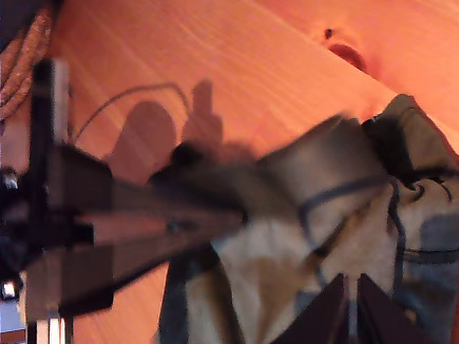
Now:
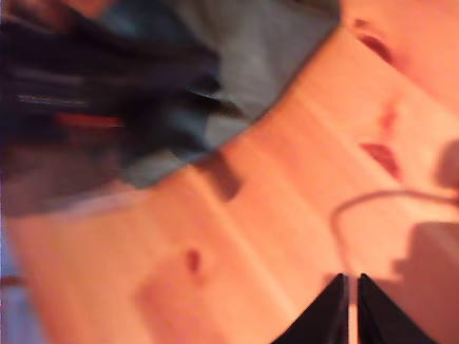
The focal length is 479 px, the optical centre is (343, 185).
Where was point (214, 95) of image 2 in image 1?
moved
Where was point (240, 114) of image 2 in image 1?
moved
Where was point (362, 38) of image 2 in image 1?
[334, 48]
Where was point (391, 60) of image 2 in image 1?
[364, 66]
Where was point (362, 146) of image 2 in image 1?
hidden
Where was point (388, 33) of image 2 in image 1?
[358, 38]
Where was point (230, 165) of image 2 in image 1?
hidden
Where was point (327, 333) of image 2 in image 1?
on the gripper
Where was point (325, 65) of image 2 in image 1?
[301, 81]
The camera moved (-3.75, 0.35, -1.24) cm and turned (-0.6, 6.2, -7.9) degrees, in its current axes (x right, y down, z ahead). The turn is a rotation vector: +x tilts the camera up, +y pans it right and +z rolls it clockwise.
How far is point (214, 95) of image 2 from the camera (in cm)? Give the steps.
Same point in image 1: it moved, so can't triangulate
Estimated depth ≈ 32.5 cm
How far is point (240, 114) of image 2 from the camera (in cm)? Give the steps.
Same point in image 1: it moved, so can't triangulate
Estimated depth ≈ 32.3 cm
